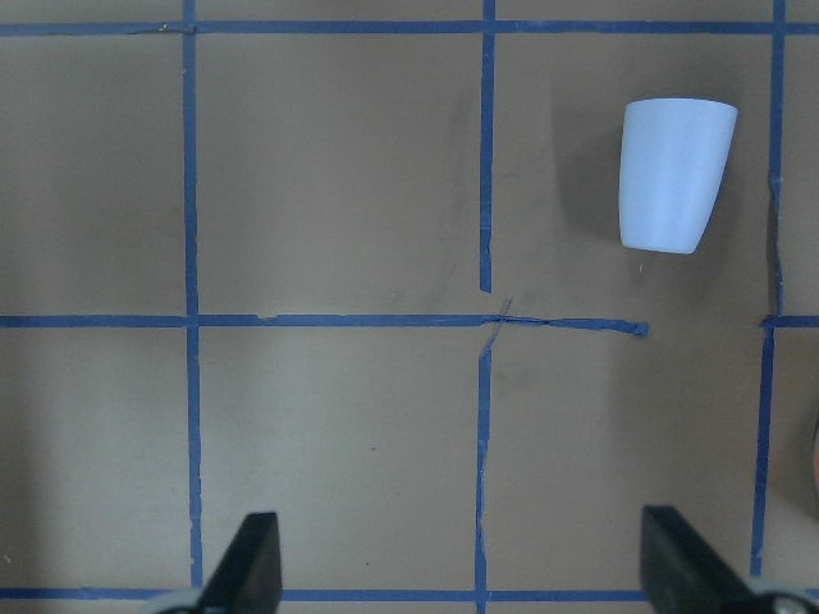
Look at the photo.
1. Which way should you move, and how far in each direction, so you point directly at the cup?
right 0.176 meters and up 0.149 meters
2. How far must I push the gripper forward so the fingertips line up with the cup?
approx. 0.287 meters
